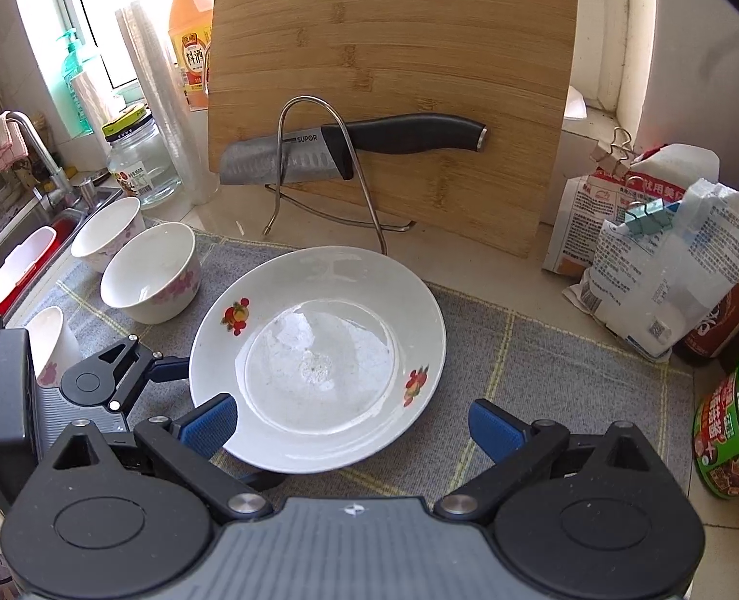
Between the spot at column 235, row 349 and the spot at column 618, row 265, which is further from where the shot was taken?
Answer:
Between the spot at column 618, row 265 and the spot at column 235, row 349, the one lying at greater depth is the spot at column 235, row 349.
Tell me how far it is between the spot at column 59, row 402 and the spot at column 235, row 349.
Answer:
The spot at column 59, row 402 and the spot at column 235, row 349 are 14.1 cm apart.
what depth is the spot at column 110, row 166 at
Answer:
From the lens, the spot at column 110, row 166 is about 40.0 cm away.
